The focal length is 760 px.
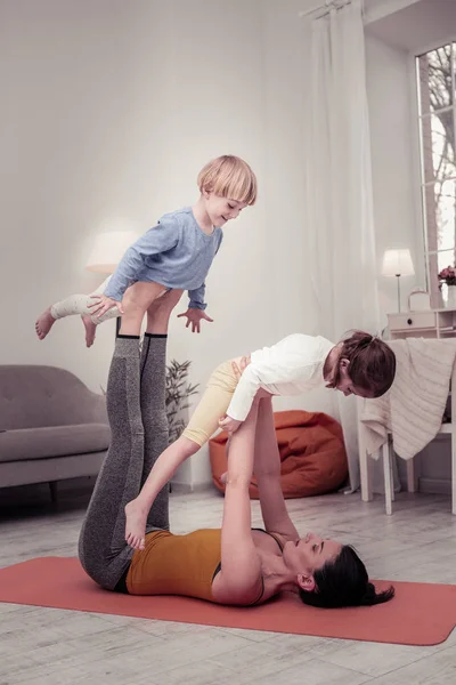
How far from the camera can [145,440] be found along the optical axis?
2543 millimetres

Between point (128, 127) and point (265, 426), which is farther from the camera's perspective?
point (128, 127)

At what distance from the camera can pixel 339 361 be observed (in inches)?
84.0

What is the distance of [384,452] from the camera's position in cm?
384

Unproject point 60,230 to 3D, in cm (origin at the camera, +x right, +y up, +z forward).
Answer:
(-111, 75, 506)

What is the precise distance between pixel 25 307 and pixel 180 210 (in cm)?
262

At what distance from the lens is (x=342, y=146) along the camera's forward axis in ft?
15.4

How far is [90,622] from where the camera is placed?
6.82ft

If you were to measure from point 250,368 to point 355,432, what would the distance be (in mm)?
2392

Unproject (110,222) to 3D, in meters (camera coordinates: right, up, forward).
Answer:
(-0.82, 0.83, 5.25)

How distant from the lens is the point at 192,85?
16.4 ft

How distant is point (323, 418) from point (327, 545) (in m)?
2.68

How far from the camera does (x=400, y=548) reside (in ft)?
9.60

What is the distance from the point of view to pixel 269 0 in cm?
536

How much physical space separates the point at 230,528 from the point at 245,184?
1073 millimetres

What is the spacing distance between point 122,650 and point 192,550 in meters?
0.40

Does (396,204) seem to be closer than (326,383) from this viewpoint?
No

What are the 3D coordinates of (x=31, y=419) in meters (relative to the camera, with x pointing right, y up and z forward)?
(-1.15, -0.45, 4.44)

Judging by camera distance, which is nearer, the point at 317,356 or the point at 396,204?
the point at 317,356

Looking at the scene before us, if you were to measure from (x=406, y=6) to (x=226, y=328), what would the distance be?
88.3 inches

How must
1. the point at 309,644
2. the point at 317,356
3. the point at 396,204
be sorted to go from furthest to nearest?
the point at 396,204, the point at 317,356, the point at 309,644

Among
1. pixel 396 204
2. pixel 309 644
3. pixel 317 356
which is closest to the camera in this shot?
pixel 309 644

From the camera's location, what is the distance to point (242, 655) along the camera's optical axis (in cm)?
176
